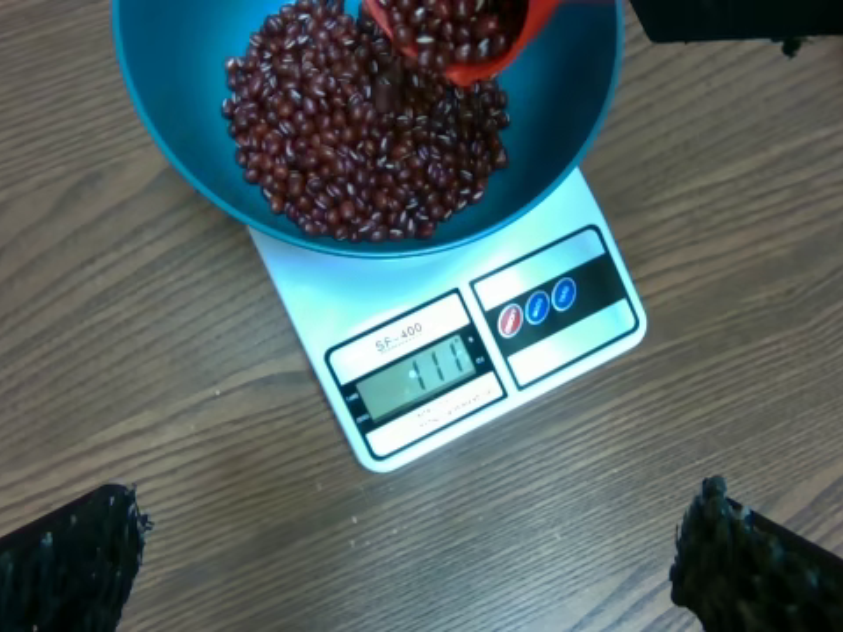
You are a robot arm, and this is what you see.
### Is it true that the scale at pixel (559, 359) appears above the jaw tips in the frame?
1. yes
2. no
1

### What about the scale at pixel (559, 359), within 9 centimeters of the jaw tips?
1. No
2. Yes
1

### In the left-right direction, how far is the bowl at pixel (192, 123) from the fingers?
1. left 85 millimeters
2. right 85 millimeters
1

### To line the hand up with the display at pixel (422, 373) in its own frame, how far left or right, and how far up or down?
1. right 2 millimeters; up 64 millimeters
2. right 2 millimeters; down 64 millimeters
2

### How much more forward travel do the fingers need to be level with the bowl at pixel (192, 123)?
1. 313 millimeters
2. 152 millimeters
2

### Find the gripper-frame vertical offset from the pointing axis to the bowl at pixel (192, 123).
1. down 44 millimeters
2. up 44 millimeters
2

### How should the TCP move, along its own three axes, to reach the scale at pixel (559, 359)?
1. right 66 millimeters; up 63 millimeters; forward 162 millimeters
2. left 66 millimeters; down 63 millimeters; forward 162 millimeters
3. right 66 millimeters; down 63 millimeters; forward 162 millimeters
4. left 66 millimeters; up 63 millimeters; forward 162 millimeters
3

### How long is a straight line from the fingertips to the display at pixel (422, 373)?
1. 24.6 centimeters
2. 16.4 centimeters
2

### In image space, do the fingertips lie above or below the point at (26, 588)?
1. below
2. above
2

